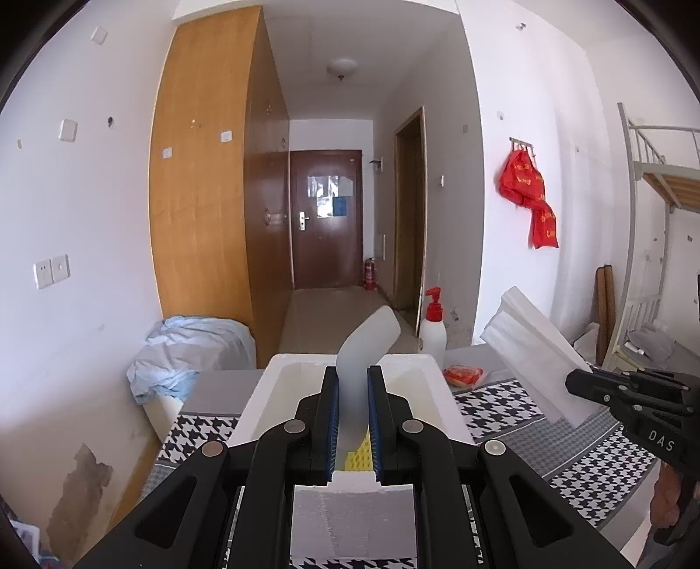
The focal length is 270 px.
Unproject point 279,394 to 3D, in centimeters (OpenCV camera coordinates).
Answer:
(-7.0, 8.7, 24.6)

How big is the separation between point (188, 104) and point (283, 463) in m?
1.708

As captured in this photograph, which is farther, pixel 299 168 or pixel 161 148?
pixel 299 168

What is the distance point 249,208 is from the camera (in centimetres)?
132.9

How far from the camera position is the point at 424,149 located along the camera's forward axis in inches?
74.37

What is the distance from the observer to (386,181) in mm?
3020

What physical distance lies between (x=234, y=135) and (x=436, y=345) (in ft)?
4.491

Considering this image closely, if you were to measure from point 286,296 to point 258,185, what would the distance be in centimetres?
167.4

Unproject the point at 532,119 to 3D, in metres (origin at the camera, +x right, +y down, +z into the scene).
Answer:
(1.156, -1.192, 1.125)

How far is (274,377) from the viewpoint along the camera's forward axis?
0.253 metres

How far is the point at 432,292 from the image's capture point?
0.409 metres

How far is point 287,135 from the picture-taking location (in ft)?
9.886

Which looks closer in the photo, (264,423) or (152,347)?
(264,423)

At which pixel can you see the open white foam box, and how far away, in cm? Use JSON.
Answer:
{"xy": [271, 384], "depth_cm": 24.0}

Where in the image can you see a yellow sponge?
[356,457]

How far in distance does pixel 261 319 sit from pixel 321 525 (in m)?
1.554

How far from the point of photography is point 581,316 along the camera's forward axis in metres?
1.672

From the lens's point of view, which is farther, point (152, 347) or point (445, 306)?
point (445, 306)

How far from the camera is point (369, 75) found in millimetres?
1978
